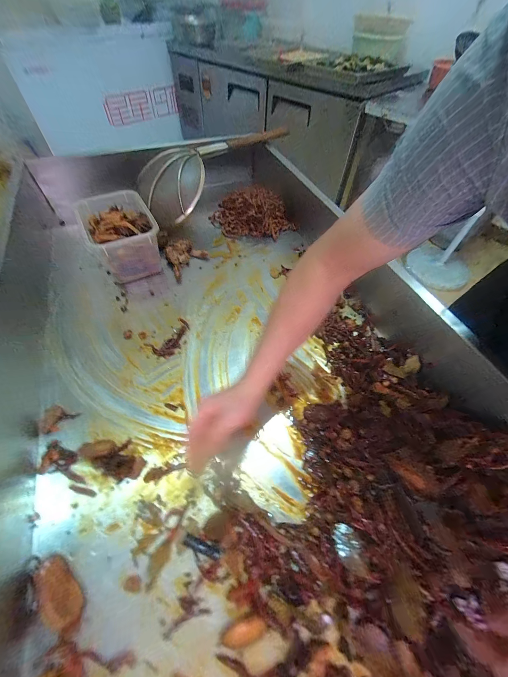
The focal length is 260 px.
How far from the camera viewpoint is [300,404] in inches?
19.94

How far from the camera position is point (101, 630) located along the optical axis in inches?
12.66

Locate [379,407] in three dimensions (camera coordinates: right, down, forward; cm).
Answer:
(22.6, 12.4, 46.7)

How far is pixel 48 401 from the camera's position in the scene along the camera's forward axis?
0.479m

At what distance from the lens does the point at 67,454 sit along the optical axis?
428 mm

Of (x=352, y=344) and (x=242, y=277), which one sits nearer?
(x=352, y=344)

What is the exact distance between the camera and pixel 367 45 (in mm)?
1005

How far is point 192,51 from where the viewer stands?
0.983m

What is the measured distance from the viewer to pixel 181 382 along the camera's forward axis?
1.723ft

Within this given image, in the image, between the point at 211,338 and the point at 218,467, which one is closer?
the point at 218,467

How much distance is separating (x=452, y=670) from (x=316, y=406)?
33.7cm

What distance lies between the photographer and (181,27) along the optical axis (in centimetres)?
86.2

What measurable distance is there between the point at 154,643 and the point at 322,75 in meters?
1.565

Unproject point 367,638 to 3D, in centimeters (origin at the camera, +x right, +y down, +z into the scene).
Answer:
(14.1, 37.2, 32.2)

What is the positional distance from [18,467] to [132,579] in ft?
0.803

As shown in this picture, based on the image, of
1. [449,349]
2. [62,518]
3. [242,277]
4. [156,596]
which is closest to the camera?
[156,596]

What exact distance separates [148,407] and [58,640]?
0.294 metres

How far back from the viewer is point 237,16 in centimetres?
105.4

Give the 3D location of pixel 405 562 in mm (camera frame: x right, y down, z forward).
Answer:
(192, 284, 329)

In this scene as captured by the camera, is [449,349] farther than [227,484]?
Yes

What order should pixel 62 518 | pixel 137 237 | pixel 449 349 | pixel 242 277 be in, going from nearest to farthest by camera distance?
1. pixel 62 518
2. pixel 449 349
3. pixel 137 237
4. pixel 242 277

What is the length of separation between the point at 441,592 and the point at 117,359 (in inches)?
24.18

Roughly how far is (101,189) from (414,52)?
4.275 feet
